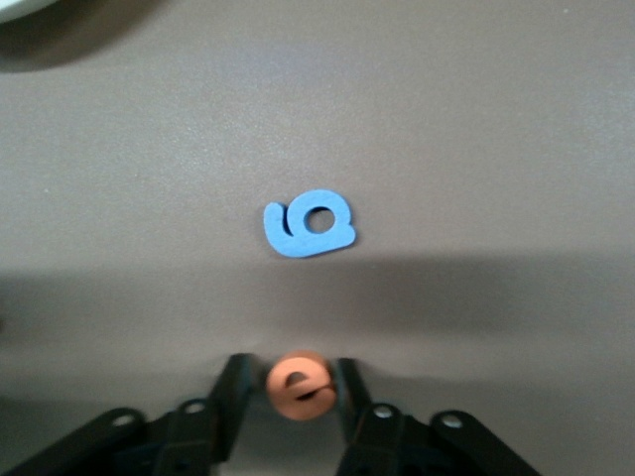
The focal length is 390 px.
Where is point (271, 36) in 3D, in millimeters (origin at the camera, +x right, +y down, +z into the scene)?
(-19, -80, 150)

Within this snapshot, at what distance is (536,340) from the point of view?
0.148 m

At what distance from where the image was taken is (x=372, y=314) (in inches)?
6.01

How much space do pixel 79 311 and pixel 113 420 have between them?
73mm

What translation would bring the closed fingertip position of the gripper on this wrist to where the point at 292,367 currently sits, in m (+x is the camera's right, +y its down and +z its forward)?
(0.000, -0.010, -0.014)

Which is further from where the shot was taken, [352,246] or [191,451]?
[352,246]

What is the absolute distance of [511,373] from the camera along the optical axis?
0.491ft

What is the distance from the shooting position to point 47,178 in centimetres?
16.0

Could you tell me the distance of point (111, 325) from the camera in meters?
0.161

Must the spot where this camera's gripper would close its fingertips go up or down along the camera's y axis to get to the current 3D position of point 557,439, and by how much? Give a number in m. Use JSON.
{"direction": "down", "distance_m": 0.019}

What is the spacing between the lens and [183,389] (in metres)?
0.160

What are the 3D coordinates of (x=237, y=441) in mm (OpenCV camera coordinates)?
(-34, 84, 159)

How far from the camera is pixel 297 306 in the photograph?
15.5 cm

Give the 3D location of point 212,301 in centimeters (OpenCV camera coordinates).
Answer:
(-4.4, 2.6, 15.7)

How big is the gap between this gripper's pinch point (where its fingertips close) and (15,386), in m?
0.122

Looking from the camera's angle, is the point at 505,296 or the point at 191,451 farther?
the point at 505,296

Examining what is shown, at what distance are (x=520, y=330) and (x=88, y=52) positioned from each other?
20.6 centimetres

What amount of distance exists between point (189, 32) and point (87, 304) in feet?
0.394

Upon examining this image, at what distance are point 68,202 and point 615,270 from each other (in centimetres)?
22.0

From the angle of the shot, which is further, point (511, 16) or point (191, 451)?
point (511, 16)

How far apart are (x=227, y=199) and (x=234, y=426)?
0.279 ft

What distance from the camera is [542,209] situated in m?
0.146

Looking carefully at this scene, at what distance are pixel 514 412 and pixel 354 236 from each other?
0.094 m

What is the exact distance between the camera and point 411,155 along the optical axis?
0.487 feet

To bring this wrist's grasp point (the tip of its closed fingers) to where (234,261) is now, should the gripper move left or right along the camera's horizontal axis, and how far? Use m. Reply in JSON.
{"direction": "left", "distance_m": 0.024}
